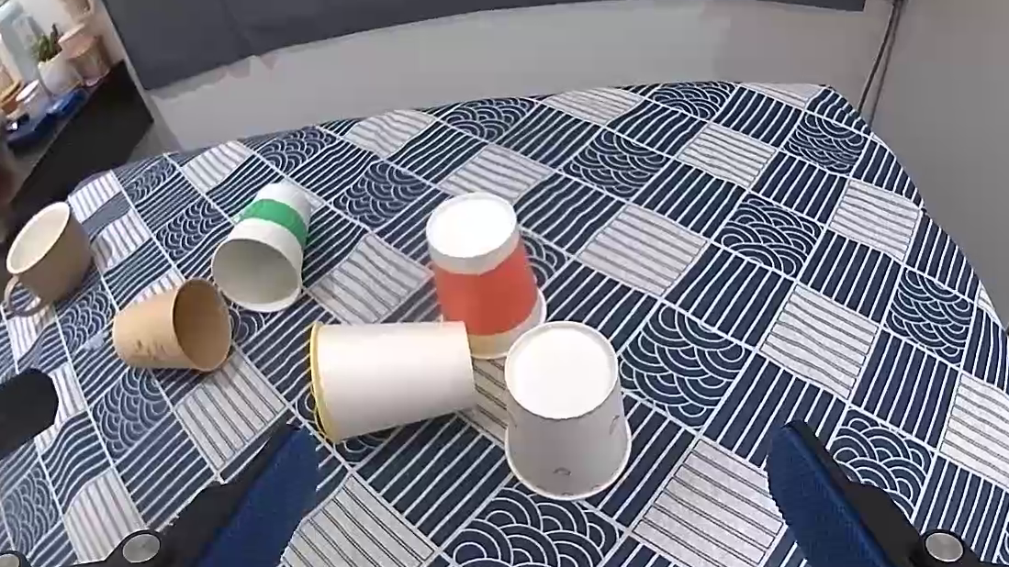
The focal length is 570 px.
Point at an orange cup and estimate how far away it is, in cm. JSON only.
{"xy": [487, 288], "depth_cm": 32.4}
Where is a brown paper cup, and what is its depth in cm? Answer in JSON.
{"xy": [181, 326], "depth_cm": 35.0}
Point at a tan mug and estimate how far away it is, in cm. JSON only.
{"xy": [49, 255], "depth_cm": 39.7}
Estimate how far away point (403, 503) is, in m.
0.304
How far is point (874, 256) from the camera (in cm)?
38.8
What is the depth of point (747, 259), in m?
0.401
